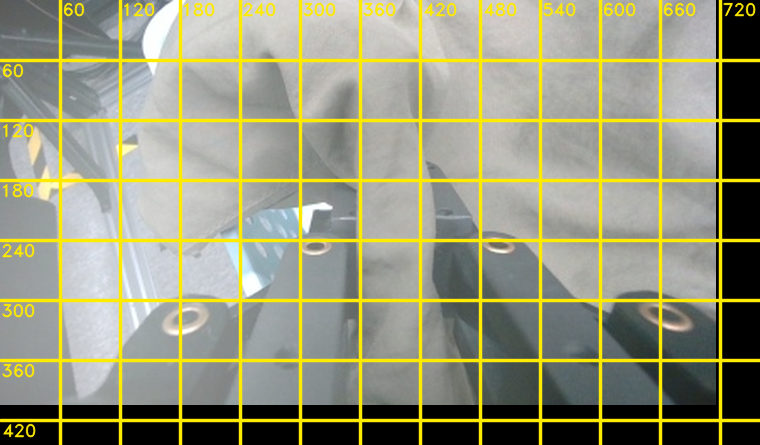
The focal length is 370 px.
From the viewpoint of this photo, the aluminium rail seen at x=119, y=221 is one hundred centimetres away.
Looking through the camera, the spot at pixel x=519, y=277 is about seven centimetres away.
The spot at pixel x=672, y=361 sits five centimetres from the camera.
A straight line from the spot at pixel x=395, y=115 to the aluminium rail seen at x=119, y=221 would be one hundred thirteen centimetres long.
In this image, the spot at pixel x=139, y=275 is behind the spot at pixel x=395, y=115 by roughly eighty-five centimetres.
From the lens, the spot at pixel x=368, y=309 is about eight centimetres away.
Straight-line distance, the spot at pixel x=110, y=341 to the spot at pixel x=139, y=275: seventeen centimetres.
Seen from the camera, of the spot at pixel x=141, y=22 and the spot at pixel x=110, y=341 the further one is the spot at pixel x=141, y=22.
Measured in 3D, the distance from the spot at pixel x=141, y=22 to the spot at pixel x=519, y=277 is one hundred fifty-six centimetres.
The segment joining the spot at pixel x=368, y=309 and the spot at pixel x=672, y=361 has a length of five centimetres.
